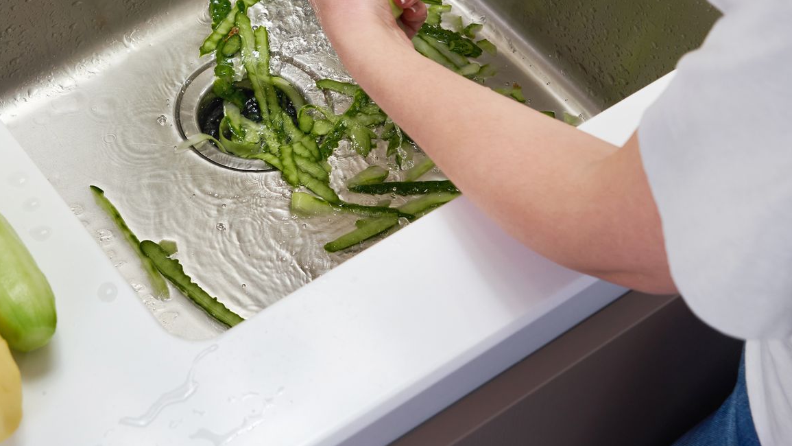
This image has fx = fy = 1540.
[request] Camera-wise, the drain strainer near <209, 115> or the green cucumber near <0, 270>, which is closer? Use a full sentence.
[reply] In the comparison between the drain strainer near <209, 115> and the green cucumber near <0, 270>, the closer to the camera is the green cucumber.
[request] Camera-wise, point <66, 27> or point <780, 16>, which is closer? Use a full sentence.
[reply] In the comparison between point <66, 27> and point <780, 16>, the closer to the camera is point <780, 16>.
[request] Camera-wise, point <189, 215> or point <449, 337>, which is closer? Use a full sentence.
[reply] In the comparison between point <189, 215> and point <449, 337>, the closer to the camera is point <449, 337>.
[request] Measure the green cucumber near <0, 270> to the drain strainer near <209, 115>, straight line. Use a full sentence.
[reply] The green cucumber near <0, 270> and the drain strainer near <209, 115> sit about 40 cm from each other.
